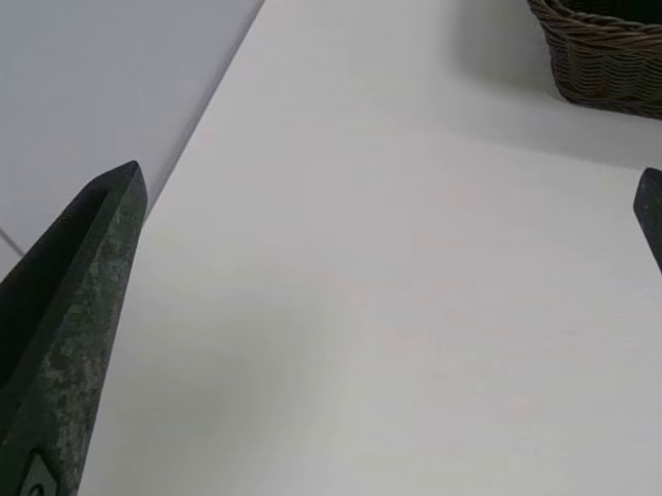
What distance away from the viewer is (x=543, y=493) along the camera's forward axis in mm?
336

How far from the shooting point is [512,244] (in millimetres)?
410

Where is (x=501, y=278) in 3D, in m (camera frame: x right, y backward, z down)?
(0.104, -0.400, 0.018)

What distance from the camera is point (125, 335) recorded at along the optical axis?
40.8 cm

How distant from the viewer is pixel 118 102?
399mm

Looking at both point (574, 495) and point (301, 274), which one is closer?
point (574, 495)

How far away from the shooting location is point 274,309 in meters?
0.406

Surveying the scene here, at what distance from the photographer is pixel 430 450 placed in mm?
354

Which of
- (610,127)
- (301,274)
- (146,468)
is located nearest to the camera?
(146,468)

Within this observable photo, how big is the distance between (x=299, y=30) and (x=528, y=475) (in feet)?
1.226

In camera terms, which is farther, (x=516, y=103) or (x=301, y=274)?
(x=516, y=103)

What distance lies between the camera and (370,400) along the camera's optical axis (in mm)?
371

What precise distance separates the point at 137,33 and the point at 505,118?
0.255 meters

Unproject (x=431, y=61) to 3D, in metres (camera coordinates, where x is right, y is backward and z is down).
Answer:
(0.078, -0.499, -0.144)

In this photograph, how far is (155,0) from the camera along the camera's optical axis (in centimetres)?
41.1

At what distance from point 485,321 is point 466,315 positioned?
0.012 m

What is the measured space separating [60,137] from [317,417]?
20.8 centimetres

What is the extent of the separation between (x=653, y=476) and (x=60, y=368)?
1.100 ft

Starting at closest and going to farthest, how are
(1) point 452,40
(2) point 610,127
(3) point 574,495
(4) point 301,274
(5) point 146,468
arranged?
(3) point 574,495 → (5) point 146,468 → (4) point 301,274 → (2) point 610,127 → (1) point 452,40

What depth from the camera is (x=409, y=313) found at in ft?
1.294

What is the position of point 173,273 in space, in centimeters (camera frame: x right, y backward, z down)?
(-10.0, -42.6, 1.6)

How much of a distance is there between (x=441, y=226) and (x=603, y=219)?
0.334 feet

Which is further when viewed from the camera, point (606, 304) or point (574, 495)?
point (606, 304)
